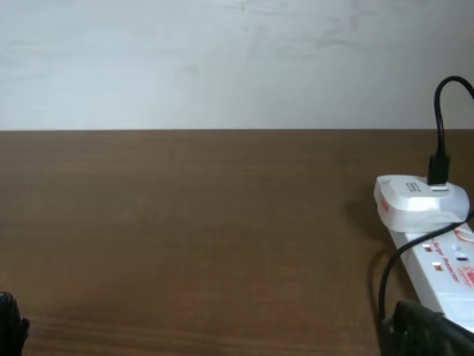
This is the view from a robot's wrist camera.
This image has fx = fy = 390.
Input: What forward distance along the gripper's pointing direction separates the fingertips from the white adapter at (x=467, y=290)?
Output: 149 millimetres
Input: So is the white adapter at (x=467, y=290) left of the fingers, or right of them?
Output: right
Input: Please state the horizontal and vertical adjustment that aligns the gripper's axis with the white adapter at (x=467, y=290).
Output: right by 188 millimetres and down by 122 millimetres
